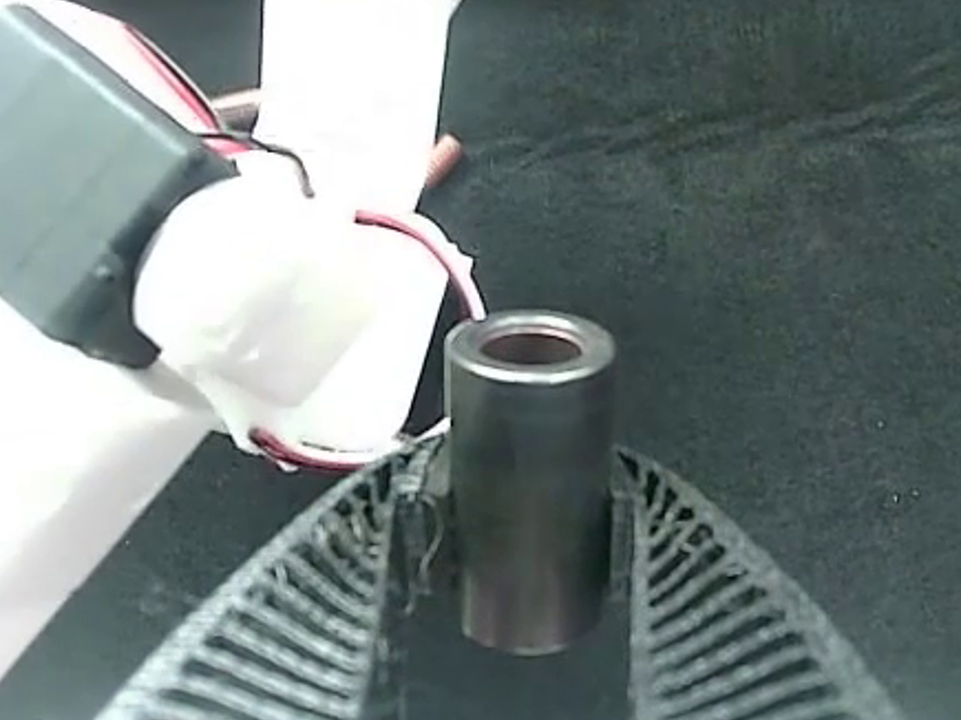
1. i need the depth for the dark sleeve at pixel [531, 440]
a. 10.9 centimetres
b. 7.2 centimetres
a.
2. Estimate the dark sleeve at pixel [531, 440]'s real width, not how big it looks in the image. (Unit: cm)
1.8 centimetres.
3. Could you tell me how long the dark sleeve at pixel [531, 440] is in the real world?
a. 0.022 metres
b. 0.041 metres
b.
